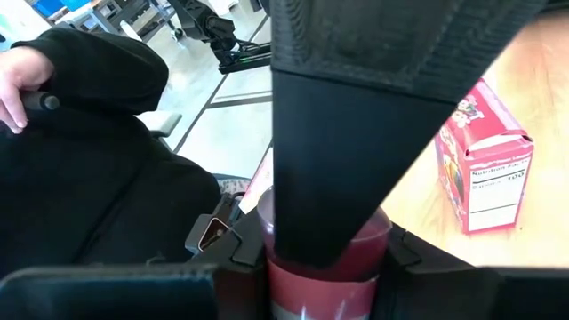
Find the depth of the surface at (248, 156). I need it in millimetres. No need to be exact. Use a full sentence. Relative to the camera, the surface at (248, 156) sits at a depth of 1824 mm.
Estimate the real-world distance between the surface at (248, 156) and the surface at (345, 243). I need it in millimetres. No need to be exact. Use a full sentence. The surface at (248, 156) and the surface at (345, 243) are 1779 mm apart.
Find out if the surface at (457, 162) is farther than 500 mm from the camera No.
